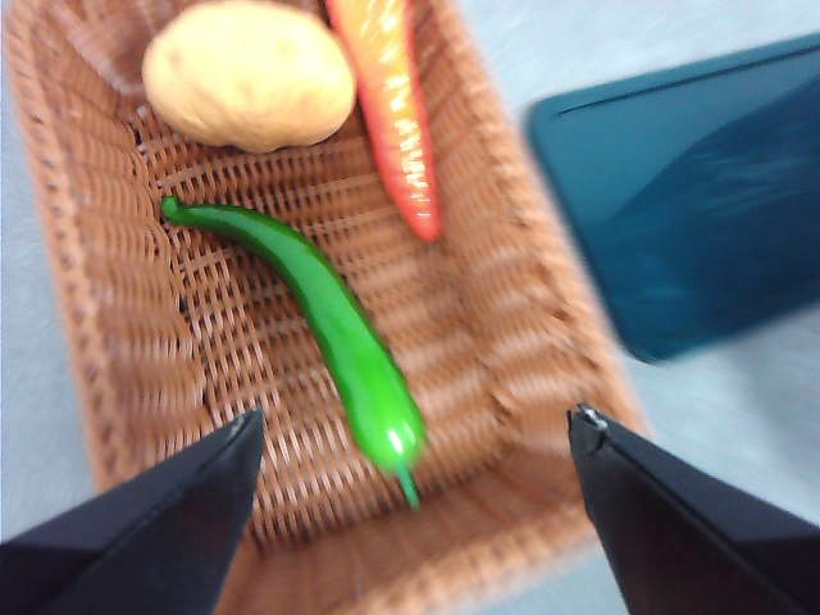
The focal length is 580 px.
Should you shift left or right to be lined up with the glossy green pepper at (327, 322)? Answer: left
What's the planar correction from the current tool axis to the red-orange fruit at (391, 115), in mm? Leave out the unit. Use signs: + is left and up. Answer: (+13, +61)
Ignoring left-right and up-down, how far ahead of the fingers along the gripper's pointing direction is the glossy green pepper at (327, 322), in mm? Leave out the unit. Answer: 113
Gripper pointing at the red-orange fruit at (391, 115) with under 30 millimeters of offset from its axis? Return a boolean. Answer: False
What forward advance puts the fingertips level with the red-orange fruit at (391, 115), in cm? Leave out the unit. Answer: 16.8
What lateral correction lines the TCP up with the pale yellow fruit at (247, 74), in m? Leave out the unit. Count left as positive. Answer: +0.072
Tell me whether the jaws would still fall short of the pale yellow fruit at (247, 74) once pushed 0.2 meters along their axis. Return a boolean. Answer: False
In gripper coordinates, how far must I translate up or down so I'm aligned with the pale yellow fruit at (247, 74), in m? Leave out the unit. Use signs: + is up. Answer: +0.078
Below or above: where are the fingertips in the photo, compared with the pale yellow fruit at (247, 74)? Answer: Below
